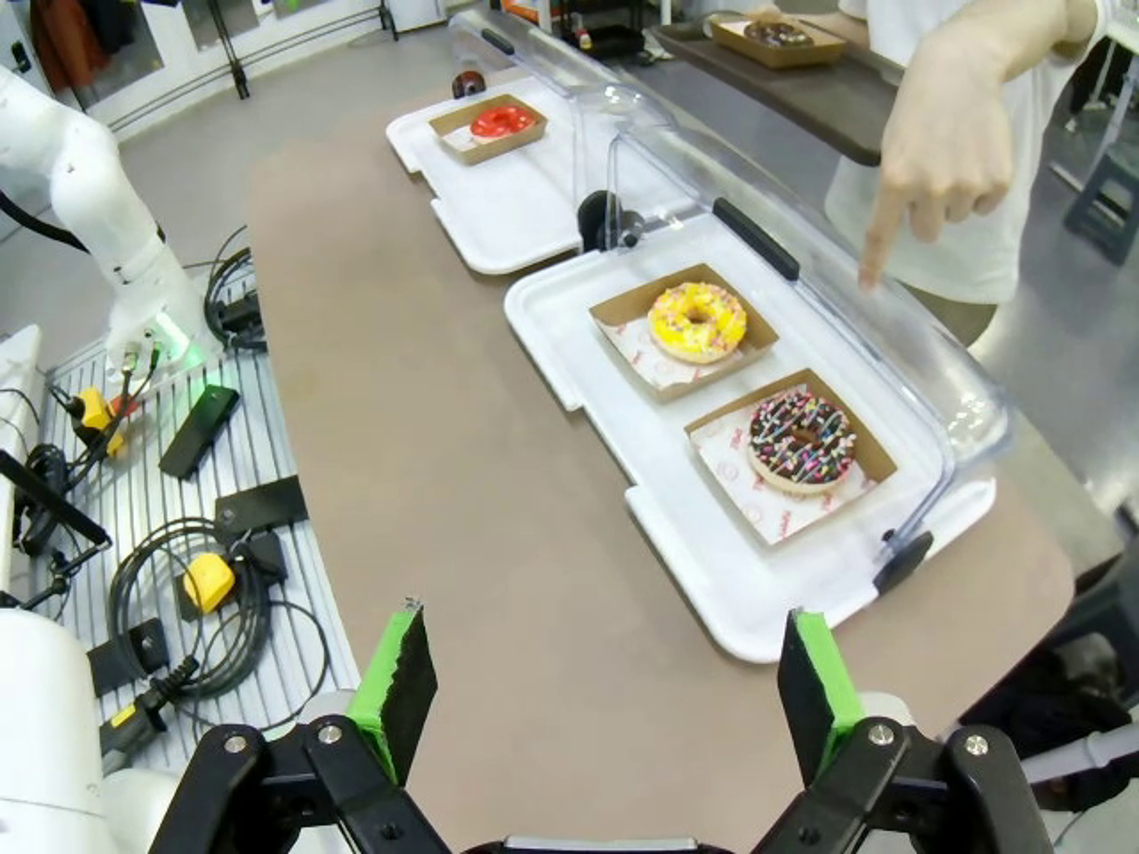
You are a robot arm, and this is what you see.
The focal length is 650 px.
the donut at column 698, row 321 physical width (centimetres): 9.3
